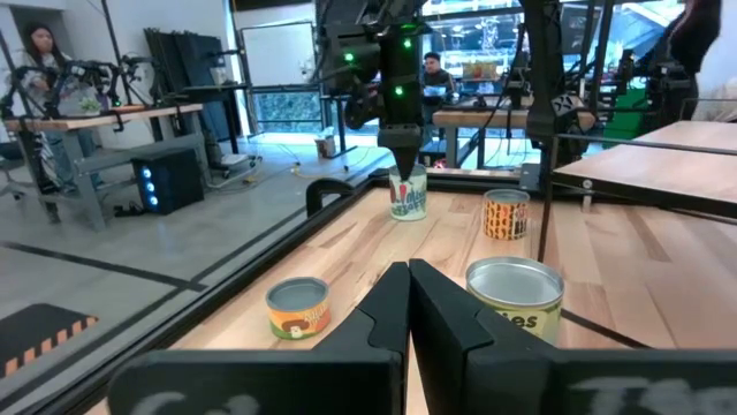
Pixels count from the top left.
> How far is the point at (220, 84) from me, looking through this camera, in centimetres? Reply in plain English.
The distance from the camera to the point at (220, 84) is 391.3 centimetres.
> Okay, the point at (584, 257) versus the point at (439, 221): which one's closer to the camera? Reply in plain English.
Checking the point at (584, 257) against the point at (439, 221), the one with less depth is the point at (584, 257).
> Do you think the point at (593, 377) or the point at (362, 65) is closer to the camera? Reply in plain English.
Comparing the point at (593, 377) with the point at (362, 65), the nearer to the camera is the point at (593, 377).
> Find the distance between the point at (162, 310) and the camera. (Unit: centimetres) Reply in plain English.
The point at (162, 310) has a depth from the camera of 176.5 centimetres.
